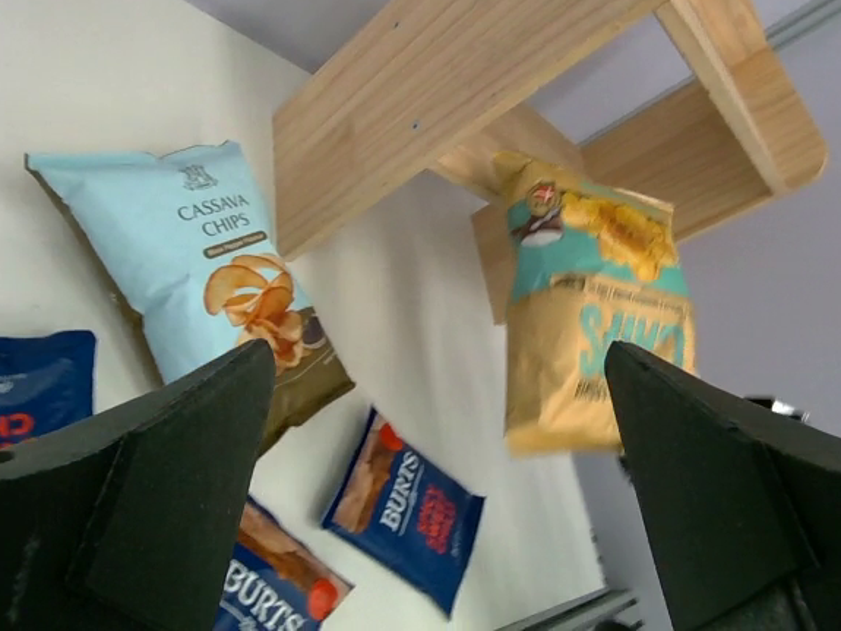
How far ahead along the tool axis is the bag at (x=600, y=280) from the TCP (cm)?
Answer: 21.1 cm from the fingertips.
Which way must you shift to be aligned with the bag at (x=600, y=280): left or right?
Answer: Should be right.
